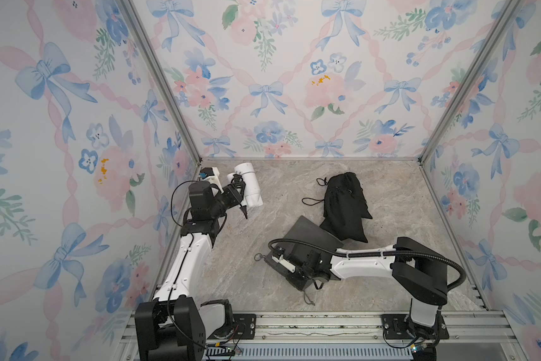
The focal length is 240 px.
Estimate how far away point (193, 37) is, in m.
0.822
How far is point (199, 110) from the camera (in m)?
1.042
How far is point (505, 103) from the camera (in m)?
0.786
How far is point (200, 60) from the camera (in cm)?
88.3
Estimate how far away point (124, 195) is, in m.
0.732
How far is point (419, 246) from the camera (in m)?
0.504
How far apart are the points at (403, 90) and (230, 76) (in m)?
0.709
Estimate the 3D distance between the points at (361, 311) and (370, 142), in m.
0.764
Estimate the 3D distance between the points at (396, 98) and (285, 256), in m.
0.799
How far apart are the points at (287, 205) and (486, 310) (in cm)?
81.4
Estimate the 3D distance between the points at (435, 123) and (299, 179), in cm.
68.4
